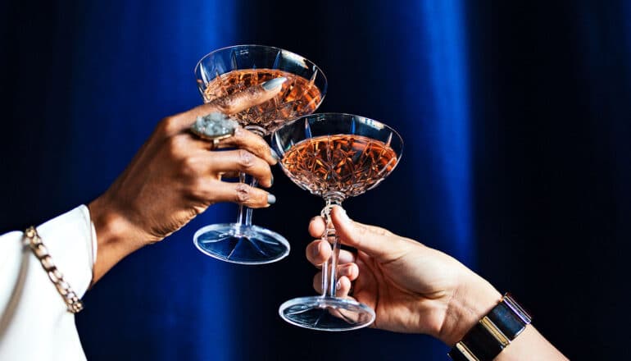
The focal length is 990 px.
(1) For this image, determine the depth of the spot at pixel [74, 252]. Report lengths in centimeters. Number only.
Solution: 64.7
(2) For my depth test, please say which of the silver ring at [215, 127] and the glass rim at [261, 47] is the farther object.
Solution: glass rim
(3) Find out if the glass foot at [241, 244] is farther than 100 cm from the camera
Solution: No
(4) how far away is the coupe glass at [262, 124] from the camera in this shot
Report lengths in centimeters. Number only.
Solution: 75.7
(5) Any idea how far the silver ring at [215, 127] is from the glass foot at [241, 244] in centimeters? Number only.
Solution: 14.6
(6) Depth-wise, which is further back, the gold chain bracelet at [52, 270] or the spot at pixel [297, 281]?
Solution: spot at pixel [297, 281]
(7) Need depth of the spot at pixel [514, 206] from the camera. Report lengths in centimeters. Number only.
Solution: 93.7
(8) How far is the spot at pixel [129, 277] from me, looking through this camera in centimeters? Number only.
Solution: 92.3
